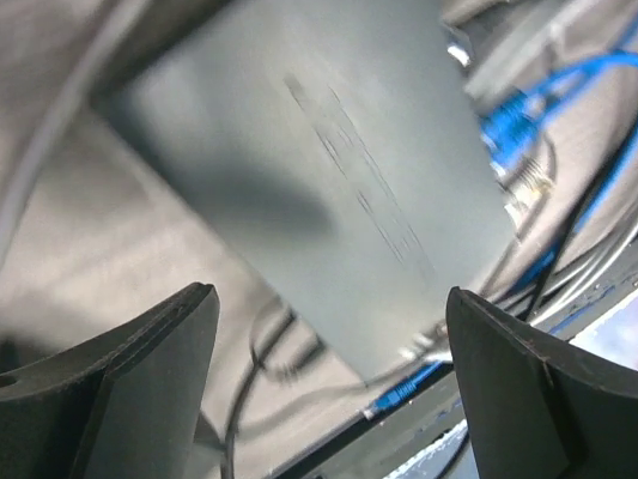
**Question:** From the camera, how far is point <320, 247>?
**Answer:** ~6.7 inches.

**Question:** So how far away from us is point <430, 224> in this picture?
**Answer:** ~7.5 inches.

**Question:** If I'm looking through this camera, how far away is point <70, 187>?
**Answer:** ~6.0 inches.

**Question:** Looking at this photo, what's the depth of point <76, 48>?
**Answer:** ~5.2 inches.

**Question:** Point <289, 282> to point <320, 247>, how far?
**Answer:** ~0.7 inches.

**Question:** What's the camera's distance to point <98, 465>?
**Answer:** ~3.0 inches.

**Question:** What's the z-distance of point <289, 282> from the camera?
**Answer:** ~6.8 inches.

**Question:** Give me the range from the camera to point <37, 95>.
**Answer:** ~5.3 inches.

